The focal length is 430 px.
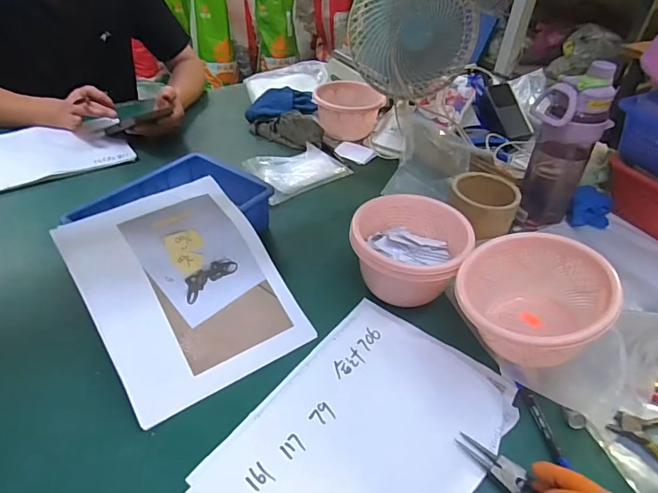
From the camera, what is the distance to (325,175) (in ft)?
2.598

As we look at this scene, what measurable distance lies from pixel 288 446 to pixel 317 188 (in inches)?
18.10

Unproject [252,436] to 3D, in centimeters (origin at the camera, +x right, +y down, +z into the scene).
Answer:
(-7.5, 18.7, 42.2)

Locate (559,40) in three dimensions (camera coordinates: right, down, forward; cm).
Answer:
(109.8, -98.6, 206.1)

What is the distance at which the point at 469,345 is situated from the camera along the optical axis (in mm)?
521

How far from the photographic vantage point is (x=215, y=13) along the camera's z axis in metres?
2.499

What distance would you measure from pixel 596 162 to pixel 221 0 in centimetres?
239.1

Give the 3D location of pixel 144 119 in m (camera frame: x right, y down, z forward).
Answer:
(-0.336, -0.232, 0.782)

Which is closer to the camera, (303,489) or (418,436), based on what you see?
(303,489)

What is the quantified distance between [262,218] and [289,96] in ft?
1.374

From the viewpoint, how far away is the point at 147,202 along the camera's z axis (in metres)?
0.597

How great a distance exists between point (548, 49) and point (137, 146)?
2.052 m

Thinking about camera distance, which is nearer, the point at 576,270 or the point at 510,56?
the point at 576,270

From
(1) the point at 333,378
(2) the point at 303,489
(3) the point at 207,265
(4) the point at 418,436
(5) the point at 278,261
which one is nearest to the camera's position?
(2) the point at 303,489

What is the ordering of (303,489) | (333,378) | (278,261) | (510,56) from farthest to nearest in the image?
1. (510,56)
2. (278,261)
3. (333,378)
4. (303,489)

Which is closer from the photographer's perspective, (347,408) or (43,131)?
(347,408)

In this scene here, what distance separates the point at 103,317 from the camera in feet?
1.480

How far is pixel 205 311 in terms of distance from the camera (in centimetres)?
49.6

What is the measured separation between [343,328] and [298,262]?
143 millimetres

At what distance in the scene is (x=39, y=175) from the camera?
0.751 metres

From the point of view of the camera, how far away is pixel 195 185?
0.622 m

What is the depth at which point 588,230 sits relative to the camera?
71.1cm

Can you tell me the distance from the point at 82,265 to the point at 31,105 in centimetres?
57.8
